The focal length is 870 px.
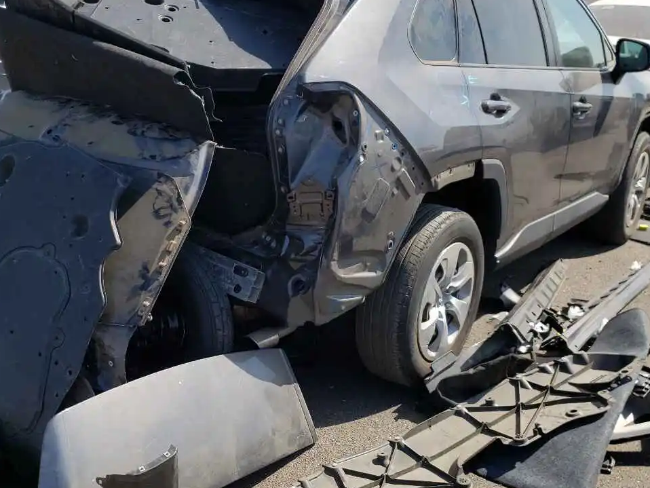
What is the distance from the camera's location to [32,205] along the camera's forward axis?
130 inches

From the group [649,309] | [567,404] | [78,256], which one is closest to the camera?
[78,256]

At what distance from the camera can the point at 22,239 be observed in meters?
3.25

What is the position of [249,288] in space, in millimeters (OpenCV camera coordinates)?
(-318, 185, 3617)

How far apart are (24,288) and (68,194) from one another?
15.6 inches

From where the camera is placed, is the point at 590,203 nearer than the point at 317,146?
No

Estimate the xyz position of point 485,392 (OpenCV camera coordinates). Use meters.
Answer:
(0.76, 0.71, 4.15)

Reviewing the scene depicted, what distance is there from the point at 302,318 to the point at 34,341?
110cm

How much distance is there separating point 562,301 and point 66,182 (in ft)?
11.6

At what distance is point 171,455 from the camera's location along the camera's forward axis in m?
2.58

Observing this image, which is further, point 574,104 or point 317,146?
point 574,104

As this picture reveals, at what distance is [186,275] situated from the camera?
3.66 metres

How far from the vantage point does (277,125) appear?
11.6 ft

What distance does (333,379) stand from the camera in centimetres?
442

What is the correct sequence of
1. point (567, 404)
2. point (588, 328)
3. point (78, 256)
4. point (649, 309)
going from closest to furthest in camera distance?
point (78, 256)
point (567, 404)
point (588, 328)
point (649, 309)

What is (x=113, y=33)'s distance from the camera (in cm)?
338

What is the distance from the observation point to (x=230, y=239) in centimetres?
376

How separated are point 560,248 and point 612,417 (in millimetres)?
3226

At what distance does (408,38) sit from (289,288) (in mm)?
1320

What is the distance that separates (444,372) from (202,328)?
1.30 metres

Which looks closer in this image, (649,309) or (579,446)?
(579,446)

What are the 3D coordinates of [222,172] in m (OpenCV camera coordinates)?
(-0.43, -0.30, 3.64)

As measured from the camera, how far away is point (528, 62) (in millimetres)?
4988
